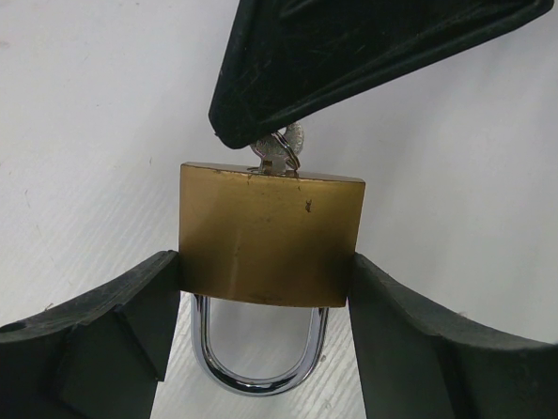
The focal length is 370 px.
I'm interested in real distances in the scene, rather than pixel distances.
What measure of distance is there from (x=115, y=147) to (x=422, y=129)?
20.3cm

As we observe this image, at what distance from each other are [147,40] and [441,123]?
208mm

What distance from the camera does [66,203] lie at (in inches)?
9.05

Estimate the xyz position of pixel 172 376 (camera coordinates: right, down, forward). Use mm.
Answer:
(-63, 99, 214)

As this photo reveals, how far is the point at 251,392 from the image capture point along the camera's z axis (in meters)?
0.153

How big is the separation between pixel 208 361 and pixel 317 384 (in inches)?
3.67

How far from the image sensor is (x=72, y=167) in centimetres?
23.4

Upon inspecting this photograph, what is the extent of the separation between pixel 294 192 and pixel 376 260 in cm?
12.3

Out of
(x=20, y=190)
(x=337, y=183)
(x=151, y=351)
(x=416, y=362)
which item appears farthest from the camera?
(x=20, y=190)

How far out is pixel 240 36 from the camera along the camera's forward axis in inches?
3.54

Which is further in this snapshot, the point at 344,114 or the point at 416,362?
the point at 344,114

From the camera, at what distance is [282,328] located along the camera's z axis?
221 mm

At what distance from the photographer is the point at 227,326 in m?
0.220

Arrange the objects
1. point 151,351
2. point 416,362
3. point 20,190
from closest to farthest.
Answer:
point 416,362 < point 151,351 < point 20,190

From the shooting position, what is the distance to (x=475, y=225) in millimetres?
237

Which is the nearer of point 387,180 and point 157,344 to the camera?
point 157,344

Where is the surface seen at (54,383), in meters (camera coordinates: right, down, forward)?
(-0.039, 0.030, 0.062)

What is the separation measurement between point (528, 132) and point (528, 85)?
0.035 m

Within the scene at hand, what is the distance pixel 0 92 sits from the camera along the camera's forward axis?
242 mm

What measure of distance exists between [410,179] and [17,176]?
25.3 cm

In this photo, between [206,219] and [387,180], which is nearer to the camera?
[206,219]

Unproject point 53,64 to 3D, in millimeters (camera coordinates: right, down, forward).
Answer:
(-153, -98, 247)

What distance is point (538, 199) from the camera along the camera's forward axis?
0.242 metres
